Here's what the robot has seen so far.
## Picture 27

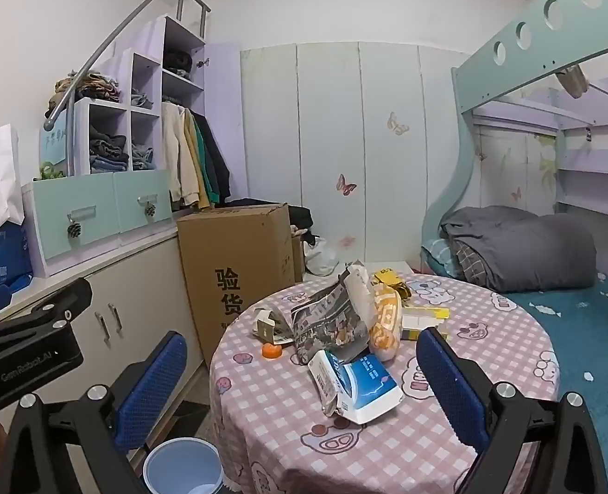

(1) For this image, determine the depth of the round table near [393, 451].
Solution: Around 21.1 cm
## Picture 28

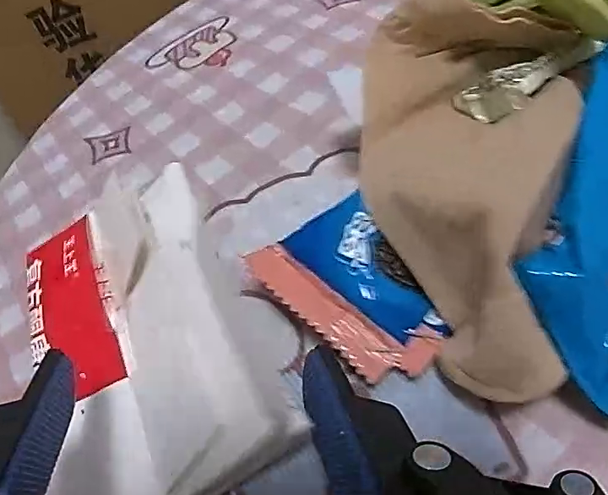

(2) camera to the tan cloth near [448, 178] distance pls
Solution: Around 12.4 cm
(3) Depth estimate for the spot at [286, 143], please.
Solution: Around 19.0 cm
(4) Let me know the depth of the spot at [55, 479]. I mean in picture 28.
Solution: Around 12.2 cm
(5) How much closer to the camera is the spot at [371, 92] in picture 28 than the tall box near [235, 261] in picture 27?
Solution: 98.4 cm
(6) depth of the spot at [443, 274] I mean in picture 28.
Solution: Around 12.2 cm
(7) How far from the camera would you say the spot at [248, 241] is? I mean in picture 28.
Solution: Around 16.4 cm
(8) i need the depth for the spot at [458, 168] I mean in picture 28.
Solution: Around 12.6 cm
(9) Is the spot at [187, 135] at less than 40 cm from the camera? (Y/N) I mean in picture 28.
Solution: Y
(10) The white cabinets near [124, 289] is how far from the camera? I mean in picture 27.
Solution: Around 82.8 cm
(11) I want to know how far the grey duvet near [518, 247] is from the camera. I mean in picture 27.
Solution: Around 101.9 cm
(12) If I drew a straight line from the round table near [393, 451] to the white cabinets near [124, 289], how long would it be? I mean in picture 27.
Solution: Around 93.0 cm
